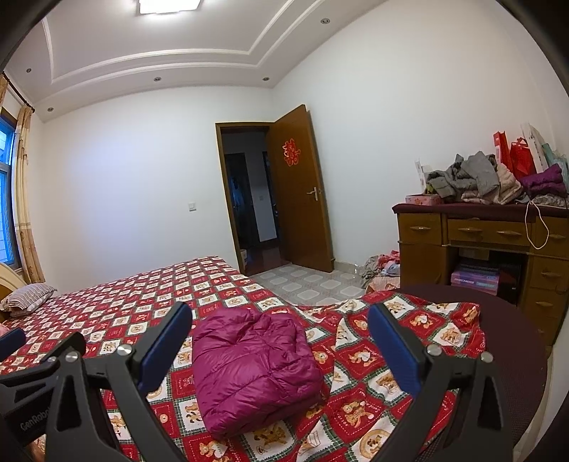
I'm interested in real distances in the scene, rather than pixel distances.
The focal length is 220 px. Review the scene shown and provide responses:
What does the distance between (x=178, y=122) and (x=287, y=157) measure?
4.740 ft

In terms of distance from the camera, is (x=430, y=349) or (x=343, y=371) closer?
(x=430, y=349)

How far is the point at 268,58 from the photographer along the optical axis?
6.296ft

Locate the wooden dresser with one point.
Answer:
[491, 231]

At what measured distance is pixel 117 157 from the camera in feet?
5.999

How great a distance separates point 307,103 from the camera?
213.2 cm

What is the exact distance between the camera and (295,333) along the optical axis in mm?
407

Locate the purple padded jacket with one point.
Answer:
(253,366)

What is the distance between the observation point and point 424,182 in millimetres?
1166

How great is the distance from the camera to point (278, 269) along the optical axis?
296.1 centimetres

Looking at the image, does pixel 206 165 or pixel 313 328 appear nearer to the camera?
pixel 313 328

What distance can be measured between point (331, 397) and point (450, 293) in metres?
0.440

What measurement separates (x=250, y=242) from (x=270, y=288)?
2101 millimetres

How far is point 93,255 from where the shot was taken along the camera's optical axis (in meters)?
1.762

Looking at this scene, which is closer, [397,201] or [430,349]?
[430,349]

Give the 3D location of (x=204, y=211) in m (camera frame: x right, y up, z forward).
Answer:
(-0.870, 0.363, 2.453)

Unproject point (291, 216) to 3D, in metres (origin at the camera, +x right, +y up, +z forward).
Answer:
(0.179, 0.350, 2.901)

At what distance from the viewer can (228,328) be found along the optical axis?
0.437m

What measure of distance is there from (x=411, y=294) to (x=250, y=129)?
9.476 feet
